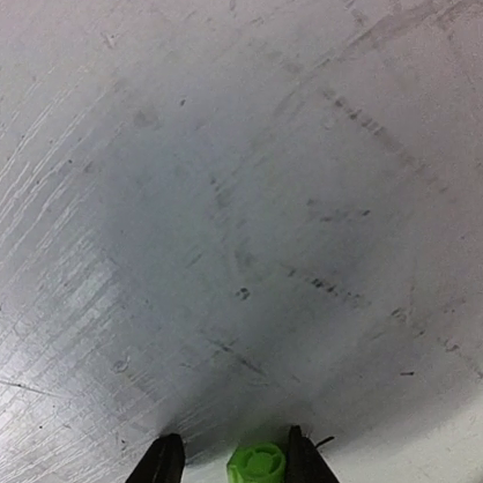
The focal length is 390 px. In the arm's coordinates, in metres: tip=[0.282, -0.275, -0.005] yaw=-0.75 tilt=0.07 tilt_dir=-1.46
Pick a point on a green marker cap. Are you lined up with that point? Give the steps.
Green marker cap: pixel (254, 468)
Going straight down, the gripper lands at: (237, 452)
Offset right in the image ≈ 0.004 m
Offset up in the image ≈ -0.001 m
Image right, in the arm's axes = (cos(yaw), sin(yaw)) = (cos(-0.75), sin(-0.75)) = (0.732, -0.682)
Image up, in the arm's axes = (-sin(yaw), cos(yaw)) = (0.682, 0.732)
Move = offset right × image right + offset up × image up = 0.004 × (0.732, -0.682) + (-0.001) × (0.682, 0.732) = (0.002, -0.003) m
New position = tip + move = (0.282, -0.275) + (0.002, -0.003) = (0.284, -0.278) m
Distance to move = √(0.002² + (-0.003)²) = 0.004 m
Lined up (within 0.02 m)? 0.004 < 0.02, so yes
